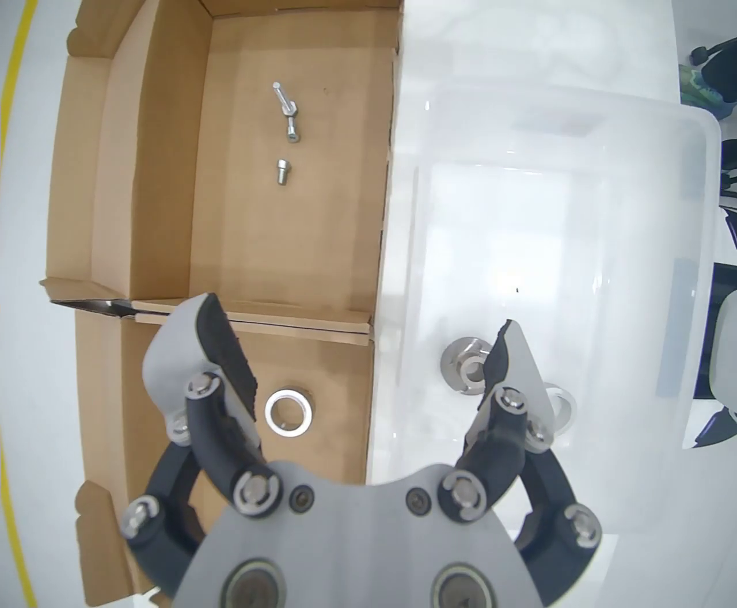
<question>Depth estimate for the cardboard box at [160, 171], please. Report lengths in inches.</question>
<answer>9.7</answer>
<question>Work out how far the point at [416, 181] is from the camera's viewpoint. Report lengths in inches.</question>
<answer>10.3</answer>
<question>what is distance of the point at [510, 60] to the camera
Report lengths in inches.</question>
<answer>9.7</answer>
